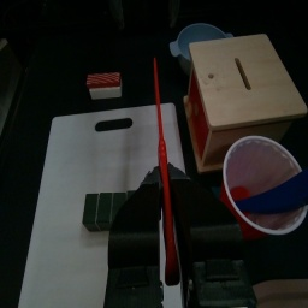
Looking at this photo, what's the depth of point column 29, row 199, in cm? It's 34.0 cm away.
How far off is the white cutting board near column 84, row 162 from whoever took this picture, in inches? 14.6 in from the camera.
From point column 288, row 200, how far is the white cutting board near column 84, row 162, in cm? The distance is about 33.4 cm.
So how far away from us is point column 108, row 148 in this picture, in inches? Estimated at 15.1 in.
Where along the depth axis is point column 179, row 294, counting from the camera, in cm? 27.5 cm or so.
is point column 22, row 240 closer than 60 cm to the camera yes
